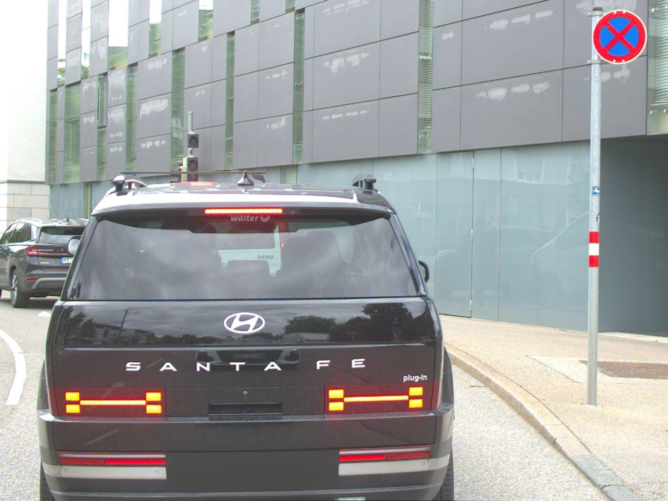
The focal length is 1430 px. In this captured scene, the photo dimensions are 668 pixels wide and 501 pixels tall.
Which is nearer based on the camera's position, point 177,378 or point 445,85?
point 177,378

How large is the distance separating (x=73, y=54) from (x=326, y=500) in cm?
4393

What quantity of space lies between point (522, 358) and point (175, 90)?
79.8 ft

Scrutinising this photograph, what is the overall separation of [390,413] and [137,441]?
104 centimetres

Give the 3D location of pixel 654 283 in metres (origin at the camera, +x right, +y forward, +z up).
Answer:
(4.69, 20.89, -0.48)

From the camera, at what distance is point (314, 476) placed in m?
5.82

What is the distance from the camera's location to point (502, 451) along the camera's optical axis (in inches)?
378

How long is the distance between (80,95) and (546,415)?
38.3 metres

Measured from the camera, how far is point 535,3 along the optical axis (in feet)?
72.0

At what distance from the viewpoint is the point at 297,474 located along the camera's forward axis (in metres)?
5.93

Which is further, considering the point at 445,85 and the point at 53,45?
the point at 53,45

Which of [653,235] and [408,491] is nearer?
[408,491]

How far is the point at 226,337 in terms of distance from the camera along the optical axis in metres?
5.61

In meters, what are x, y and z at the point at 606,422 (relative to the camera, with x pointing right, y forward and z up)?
(2.01, 10.51, -1.26)

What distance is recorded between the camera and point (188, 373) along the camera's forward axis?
5.76 metres

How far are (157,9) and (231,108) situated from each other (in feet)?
21.4

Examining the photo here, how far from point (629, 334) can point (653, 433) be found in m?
10.8

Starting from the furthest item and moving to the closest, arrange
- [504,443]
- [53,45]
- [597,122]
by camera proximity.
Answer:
1. [53,45]
2. [597,122]
3. [504,443]

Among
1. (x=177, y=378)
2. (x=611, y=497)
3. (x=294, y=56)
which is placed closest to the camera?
(x=177, y=378)

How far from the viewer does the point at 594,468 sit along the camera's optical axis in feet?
28.8

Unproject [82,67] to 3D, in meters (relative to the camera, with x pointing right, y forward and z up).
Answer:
(-8.23, 46.90, 5.93)

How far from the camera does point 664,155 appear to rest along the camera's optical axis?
20.9m

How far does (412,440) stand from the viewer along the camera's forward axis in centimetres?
587
